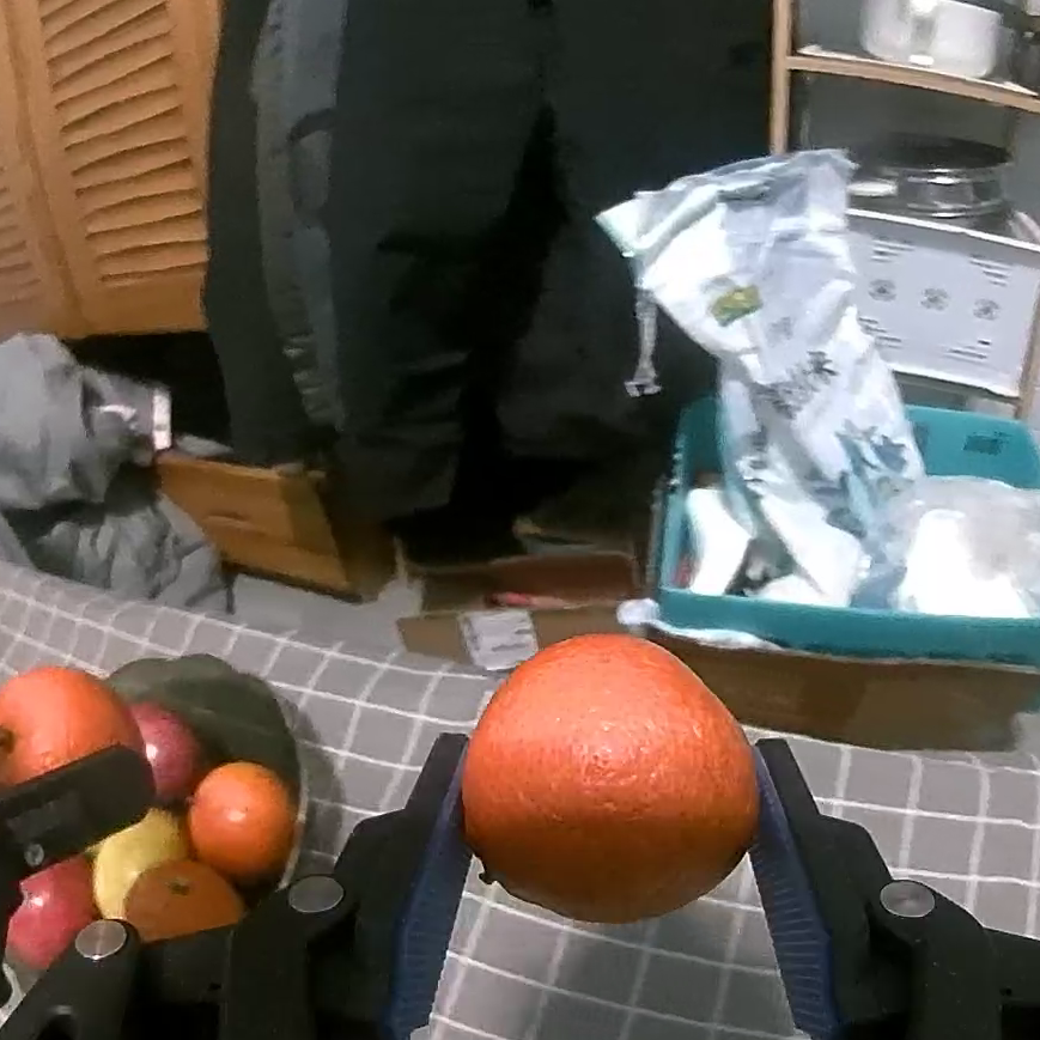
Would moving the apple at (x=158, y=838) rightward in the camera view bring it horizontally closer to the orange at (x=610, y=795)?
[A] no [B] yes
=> [B] yes
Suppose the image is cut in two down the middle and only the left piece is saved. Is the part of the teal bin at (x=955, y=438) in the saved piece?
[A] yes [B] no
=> [B] no
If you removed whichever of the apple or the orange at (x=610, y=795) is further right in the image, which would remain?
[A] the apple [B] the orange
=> [A] the apple
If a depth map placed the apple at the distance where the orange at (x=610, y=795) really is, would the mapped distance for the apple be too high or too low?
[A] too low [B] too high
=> [A] too low
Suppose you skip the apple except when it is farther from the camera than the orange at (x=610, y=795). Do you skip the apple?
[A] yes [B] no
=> [B] no
